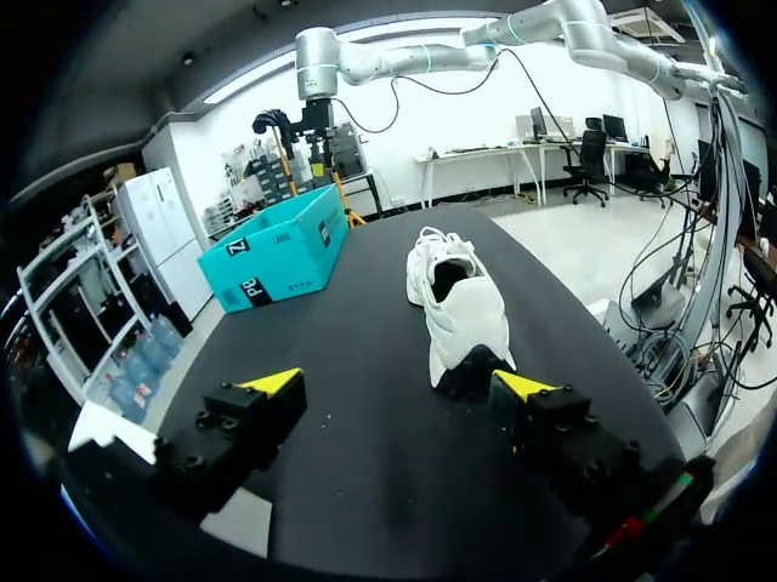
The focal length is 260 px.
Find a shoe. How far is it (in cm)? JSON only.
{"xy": [452, 294], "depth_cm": 20.4}
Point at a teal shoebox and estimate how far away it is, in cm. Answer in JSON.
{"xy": [279, 257], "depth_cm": 46.4}
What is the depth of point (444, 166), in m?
3.039
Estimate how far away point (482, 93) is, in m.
2.506
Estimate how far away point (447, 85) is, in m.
2.464
